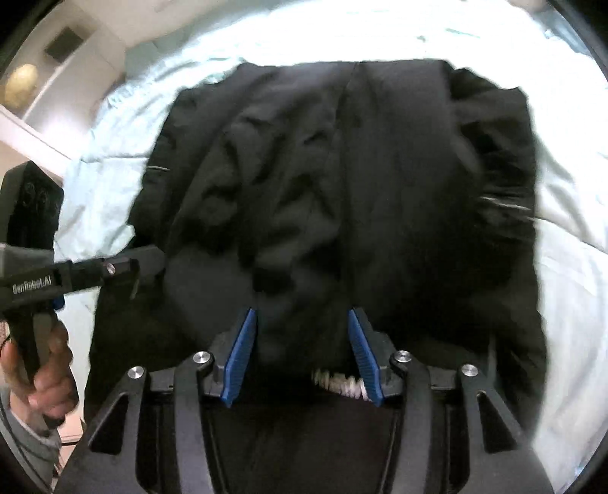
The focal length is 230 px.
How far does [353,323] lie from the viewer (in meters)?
0.107

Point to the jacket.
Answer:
(380, 189)

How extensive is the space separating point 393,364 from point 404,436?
0.098ft

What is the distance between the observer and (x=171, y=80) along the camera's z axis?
15.41 inches

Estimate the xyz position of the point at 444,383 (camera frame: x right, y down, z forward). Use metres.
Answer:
(0.052, 0.048, 0.064)

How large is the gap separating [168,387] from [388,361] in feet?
0.267

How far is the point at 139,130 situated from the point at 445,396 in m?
0.619

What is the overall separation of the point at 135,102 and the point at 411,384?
2.749 ft

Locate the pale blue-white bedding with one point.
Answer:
[342,30]

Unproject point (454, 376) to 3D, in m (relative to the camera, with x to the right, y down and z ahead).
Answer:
(0.057, 0.047, 0.066)

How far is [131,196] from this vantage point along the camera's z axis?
0.316m

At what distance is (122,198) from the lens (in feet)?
1.069

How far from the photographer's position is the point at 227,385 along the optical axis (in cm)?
7.0

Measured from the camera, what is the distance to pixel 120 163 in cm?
36.8

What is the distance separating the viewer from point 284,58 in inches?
11.29

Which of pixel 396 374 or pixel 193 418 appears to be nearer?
pixel 193 418

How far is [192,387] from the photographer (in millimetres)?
63
